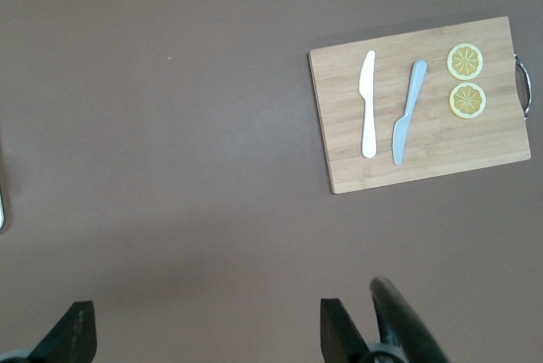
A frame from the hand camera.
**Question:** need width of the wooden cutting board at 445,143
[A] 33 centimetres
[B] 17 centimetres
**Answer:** [A]

